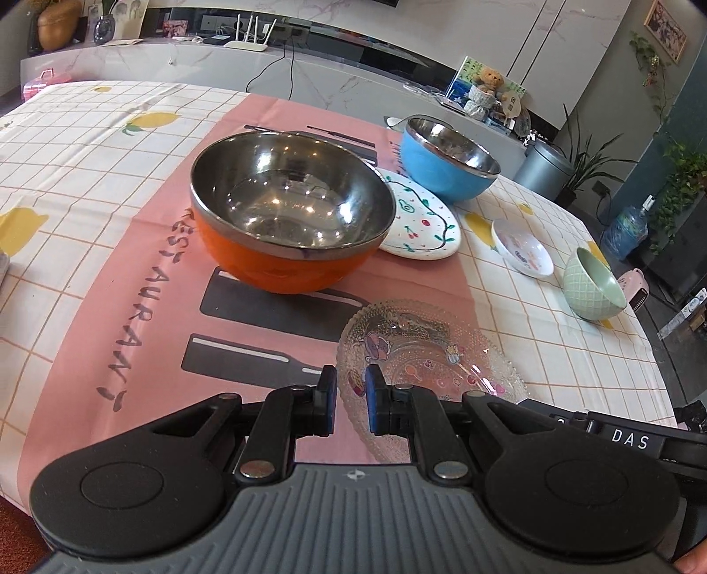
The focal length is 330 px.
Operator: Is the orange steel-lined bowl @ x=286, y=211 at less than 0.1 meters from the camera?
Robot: No
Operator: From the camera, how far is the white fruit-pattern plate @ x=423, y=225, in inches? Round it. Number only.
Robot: 13
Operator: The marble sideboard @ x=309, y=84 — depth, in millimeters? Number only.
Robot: 1244
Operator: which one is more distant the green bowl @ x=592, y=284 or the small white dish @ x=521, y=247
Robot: small white dish
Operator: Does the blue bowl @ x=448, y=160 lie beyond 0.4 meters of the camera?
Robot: No
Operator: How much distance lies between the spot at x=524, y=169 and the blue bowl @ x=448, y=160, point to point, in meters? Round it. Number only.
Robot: 1.40
